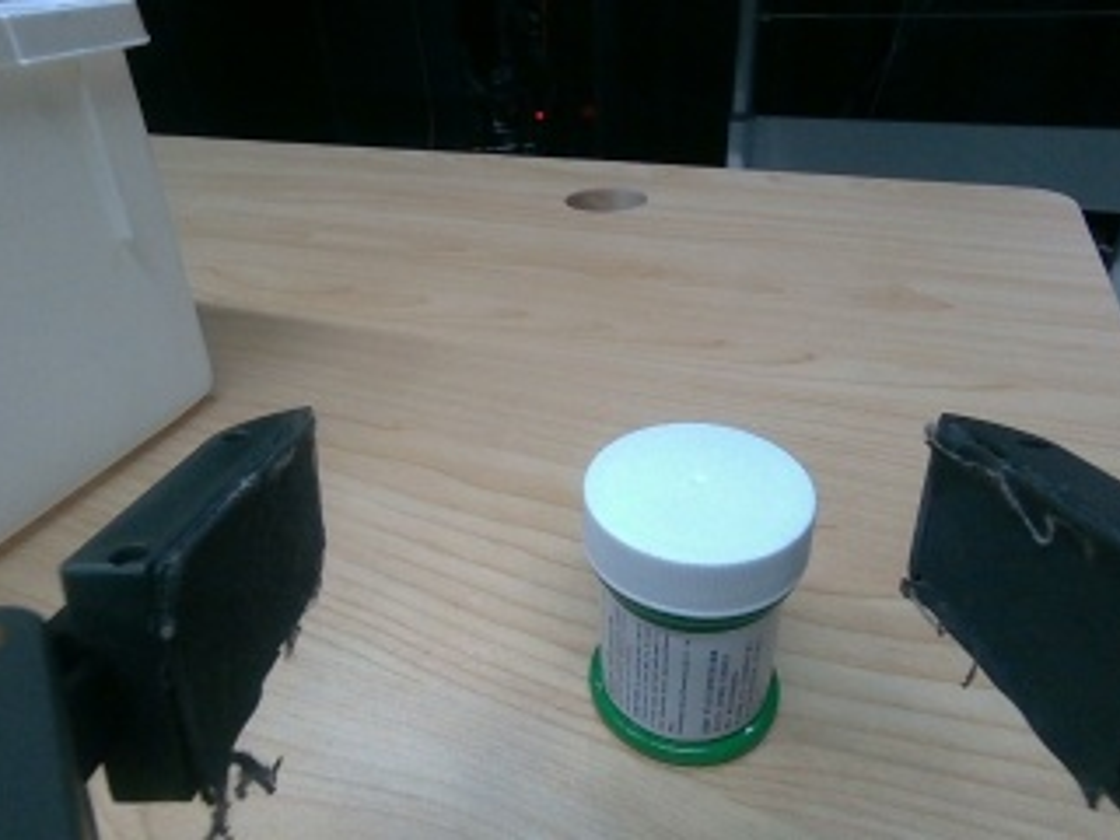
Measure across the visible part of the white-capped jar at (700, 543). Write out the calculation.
Actual size ≈ 6.5 cm
Endpoints: (700, 425), (700, 761)
Size in pixels = 761 − 425 = 336 px
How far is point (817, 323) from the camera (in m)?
0.304
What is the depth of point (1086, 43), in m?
1.506
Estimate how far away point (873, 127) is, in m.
1.370
